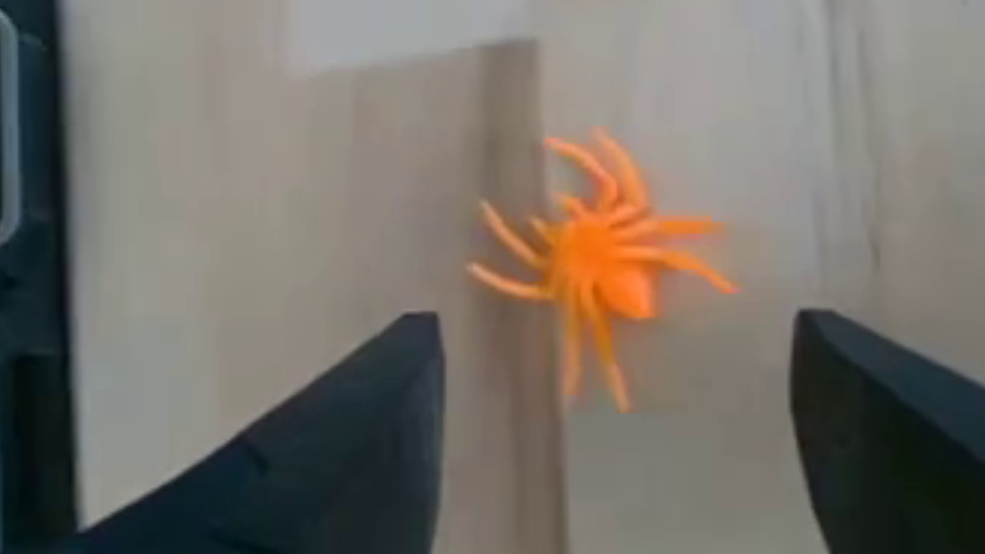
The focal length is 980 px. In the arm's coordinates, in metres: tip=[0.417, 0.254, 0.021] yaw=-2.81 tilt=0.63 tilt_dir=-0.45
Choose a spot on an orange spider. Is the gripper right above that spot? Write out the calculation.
Orange spider: at (600, 265)
Where the gripper would land: (692, 340)
Error right in the picture ≈ -0.013 m
Error up in the picture ≈ 0.010 m
Picture right, in the arm's axes = (cos(yaw), sin(yaw)) = (cos(-2.81), sin(-2.81)) = (-0.946, -0.326)
Picture up, in the arm's axes = (-sin(yaw), cos(yaw)) = (0.326, -0.946)
Move = error right × picture right + error up × picture up = -0.013 × (-0.946, -0.326) + 0.010 × (0.326, -0.946) = (0.016, -0.005) m
Goal = tip + move = (0.417, 0.254) + (0.016, -0.005) = (0.433, 0.249) m
Length of the move = √(0.016² + (-0.005)²) = 0.017 m
Lined up (within 0.02 m)? 0.017 < 0.02, so yes
